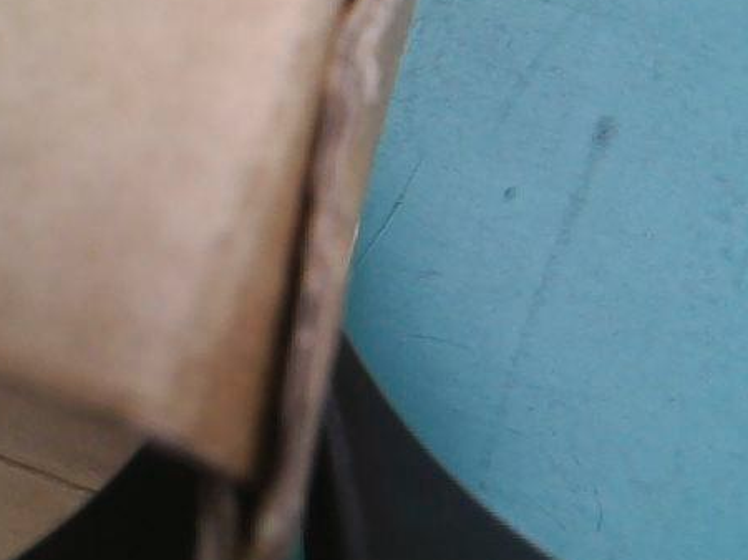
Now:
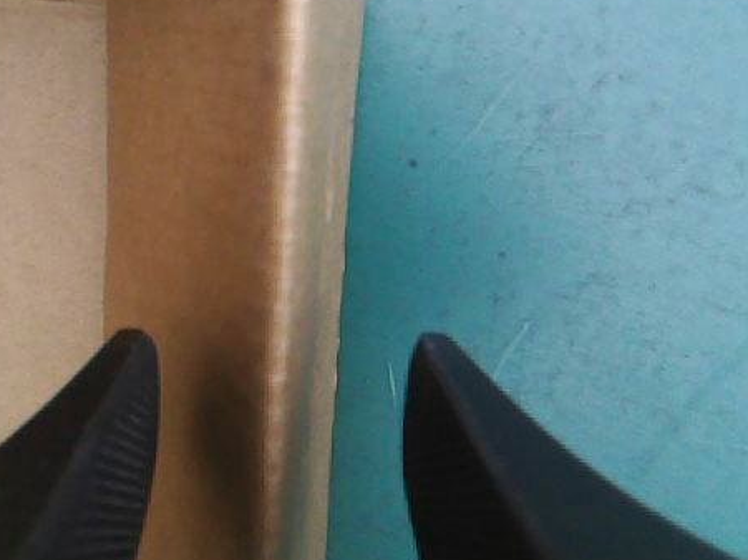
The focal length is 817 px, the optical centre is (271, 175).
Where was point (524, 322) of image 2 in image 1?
[417, 21]
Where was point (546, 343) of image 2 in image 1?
[432, 34]
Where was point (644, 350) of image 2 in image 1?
[498, 32]
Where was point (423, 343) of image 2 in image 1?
on the gripper
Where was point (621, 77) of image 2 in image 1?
out of view
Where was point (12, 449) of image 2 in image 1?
on the gripper
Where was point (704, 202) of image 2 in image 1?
out of view
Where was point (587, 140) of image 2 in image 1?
out of view
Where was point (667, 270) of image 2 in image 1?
out of view
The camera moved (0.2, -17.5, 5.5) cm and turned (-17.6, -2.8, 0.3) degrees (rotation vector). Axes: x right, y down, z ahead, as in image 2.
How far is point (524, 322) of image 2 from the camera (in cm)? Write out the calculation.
Same point in image 1: (417, 21)
Lens distortion: small
With the camera's turn undone = (417, 21) rotated by (17.6, 2.8, -0.3) degrees = (477, -269)
Shift in y = -269 - 322 = -591 px
Pixels from centre = -269 - 175 = -444 px
Depth = (focal length * move down - pixels from centre * move ahead) / shift = (817 * (-17.5) - (-444) * 5.5) / (-591) = (-14297.5 - (-2442)) / (-591) = -11855.5 / (-591) = 20.1 cm
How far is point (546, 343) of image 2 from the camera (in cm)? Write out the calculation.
Same point in image 1: (432, 34)
Lens distortion: small
With the camera's turn undone = (432, 34) rotated by (17.6, 2.8, -0.3) degrees = (493, -253)
Shift in y = -253 - 343 = -596 px
Pixels from centre = -253 - 175 = -428 px
Depth = (focal length * move down - pixels from centre * move ahead) / shift = (817 * (-17.5) - (-428) * 5.5) / (-596) = (-14297.5 - (-2354)) / (-596) = -11943.5 / (-596) = 20.0 cm
